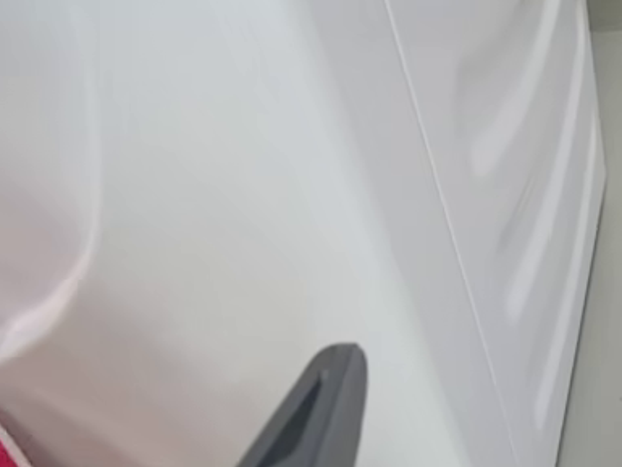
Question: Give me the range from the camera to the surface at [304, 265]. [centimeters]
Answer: Somewhere near 26.9 centimeters.

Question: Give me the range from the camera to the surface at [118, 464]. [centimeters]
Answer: Somewhere near 41.7 centimeters.

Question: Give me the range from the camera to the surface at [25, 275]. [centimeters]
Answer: Somewhere near 35.6 centimeters.

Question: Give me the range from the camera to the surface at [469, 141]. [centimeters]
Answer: Somewhere near 31.5 centimeters.

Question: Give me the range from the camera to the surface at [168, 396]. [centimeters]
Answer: Somewhere near 35.7 centimeters.

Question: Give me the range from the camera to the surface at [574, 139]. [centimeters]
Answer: Somewhere near 50.7 centimeters.

